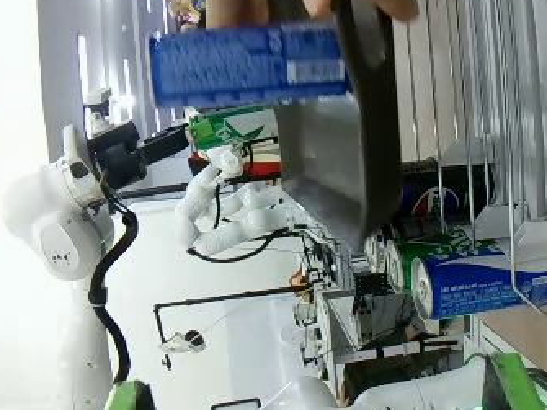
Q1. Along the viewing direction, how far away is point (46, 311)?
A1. about 183.6 in

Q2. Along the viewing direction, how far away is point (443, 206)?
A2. about 23.8 in

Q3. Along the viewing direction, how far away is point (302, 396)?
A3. about 37.8 in

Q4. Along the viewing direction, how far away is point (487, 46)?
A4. about 22.6 in

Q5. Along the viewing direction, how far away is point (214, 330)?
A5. about 164.4 in

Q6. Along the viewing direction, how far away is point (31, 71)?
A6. about 175.8 in

